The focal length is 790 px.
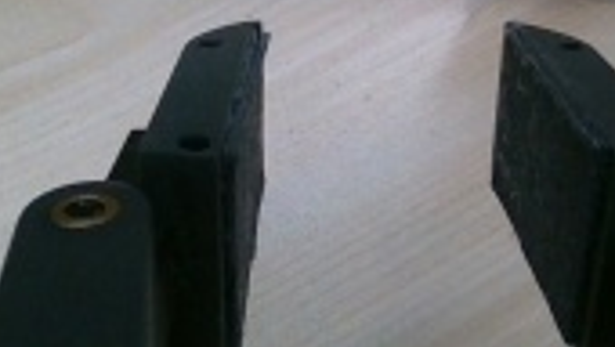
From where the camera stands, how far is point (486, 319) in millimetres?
149

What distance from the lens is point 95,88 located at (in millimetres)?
169

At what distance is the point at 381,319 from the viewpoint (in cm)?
14.8

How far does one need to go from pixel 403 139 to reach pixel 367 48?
25mm

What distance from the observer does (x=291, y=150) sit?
164 mm

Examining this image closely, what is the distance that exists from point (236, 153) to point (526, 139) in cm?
4.0

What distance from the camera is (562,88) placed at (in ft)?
0.294

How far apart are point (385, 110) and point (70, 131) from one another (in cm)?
6.6

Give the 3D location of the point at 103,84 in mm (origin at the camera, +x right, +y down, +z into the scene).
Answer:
(-44, -19, 169)

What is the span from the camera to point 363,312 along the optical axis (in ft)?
0.488

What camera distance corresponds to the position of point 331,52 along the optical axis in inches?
6.92

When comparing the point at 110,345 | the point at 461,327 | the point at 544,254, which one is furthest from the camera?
the point at 461,327

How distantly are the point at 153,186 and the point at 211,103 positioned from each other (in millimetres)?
14

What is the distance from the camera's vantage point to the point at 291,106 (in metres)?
0.169

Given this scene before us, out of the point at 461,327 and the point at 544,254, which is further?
the point at 461,327

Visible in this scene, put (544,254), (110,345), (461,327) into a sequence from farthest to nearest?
(461,327) → (544,254) → (110,345)

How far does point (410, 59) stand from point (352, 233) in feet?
0.147

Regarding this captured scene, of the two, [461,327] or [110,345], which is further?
[461,327]

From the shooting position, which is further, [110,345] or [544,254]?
[544,254]

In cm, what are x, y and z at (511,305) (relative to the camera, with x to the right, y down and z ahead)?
(3.9, 2.5, 15.0)

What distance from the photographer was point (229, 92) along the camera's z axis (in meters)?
0.091

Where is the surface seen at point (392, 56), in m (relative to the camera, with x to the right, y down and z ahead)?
(0.019, -0.027, 0.176)

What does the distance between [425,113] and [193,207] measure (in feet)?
0.319
